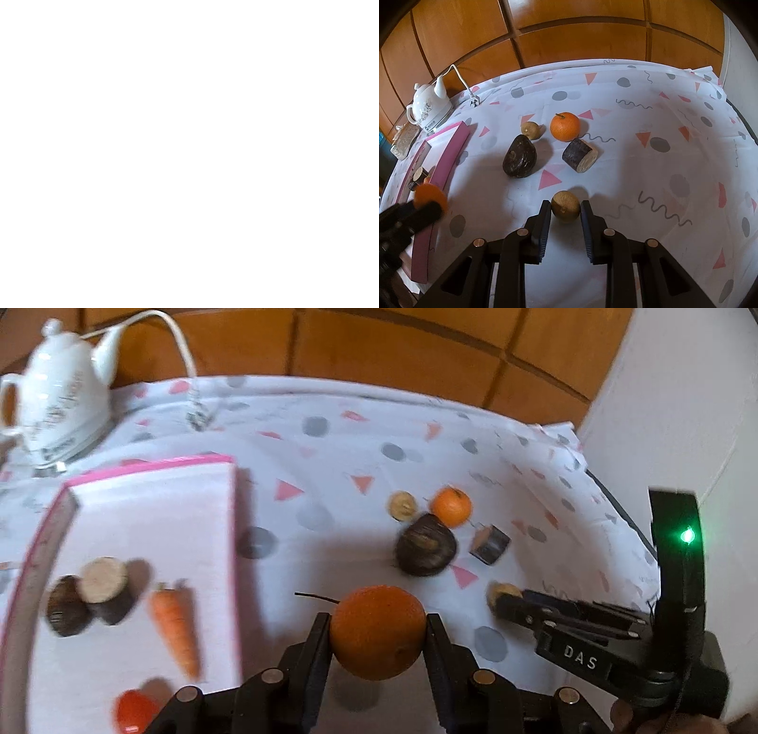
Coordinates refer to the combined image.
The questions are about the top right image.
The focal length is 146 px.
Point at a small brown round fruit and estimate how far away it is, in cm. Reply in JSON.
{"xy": [565, 207], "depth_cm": 11.7}
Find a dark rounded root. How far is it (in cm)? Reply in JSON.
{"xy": [520, 158], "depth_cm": 14.9}
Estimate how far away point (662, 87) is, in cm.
24.2
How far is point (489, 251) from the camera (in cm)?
6.3
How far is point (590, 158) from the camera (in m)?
0.14
